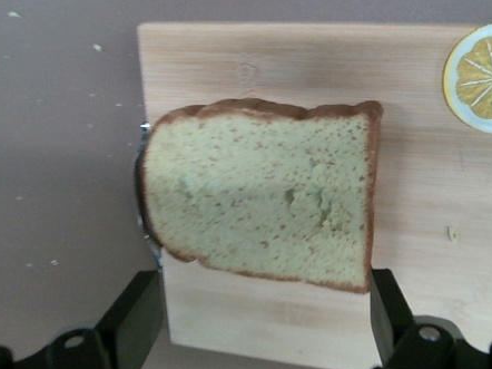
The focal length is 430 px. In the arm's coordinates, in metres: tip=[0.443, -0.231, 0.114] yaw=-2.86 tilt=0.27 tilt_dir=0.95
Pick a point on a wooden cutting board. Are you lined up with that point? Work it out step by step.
Wooden cutting board: at (449, 176)
Where the gripper would land: (307, 185)
Offset right in the image ≈ 0.080 m
Offset up in the image ≈ 0.005 m
Image right, in the arm's axes = (cos(yaw), sin(yaw)) = (cos(-2.86), sin(-2.86)) = (-0.961, -0.278)
Image up, in the arm's axes = (-sin(yaw), cos(yaw)) = (0.278, -0.961)
Move = offset right × image right + offset up × image up = 0.080 × (-0.961, -0.278) + 0.005 × (0.278, -0.961) = (-0.075, -0.027) m
Goal = tip + move = (0.443, -0.231) + (-0.075, -0.027) = (0.368, -0.258) m
Distance to move = √((-0.075)² + (-0.027)²) = 0.080 m
Lined up (within 0.02 m)? 0.080 ≥ 0.02, so no
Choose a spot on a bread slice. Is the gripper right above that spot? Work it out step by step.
Bread slice: at (258, 185)
Where the gripper would land: (307, 185)
Offset right in the image ≈ -0.029 m
Offset up in the image ≈ -0.002 m
Image right, in the arm's axes = (cos(yaw), sin(yaw)) = (cos(-2.86), sin(-2.86)) = (-0.961, -0.278)
Image up, in the arm's axes = (-sin(yaw), cos(yaw)) = (0.278, -0.961)
Move = offset right × image right + offset up × image up = -0.029 × (-0.961, -0.278) + (-0.002) × (0.278, -0.961) = (0.027, 0.010) m
Goal = tip + move = (0.443, -0.231) + (0.027, 0.010) = (0.470, -0.221) m
Distance to move = √(0.027² + 0.010²) = 0.029 m
Lined up (within 0.02 m)? 0.029 ≥ 0.02, so no
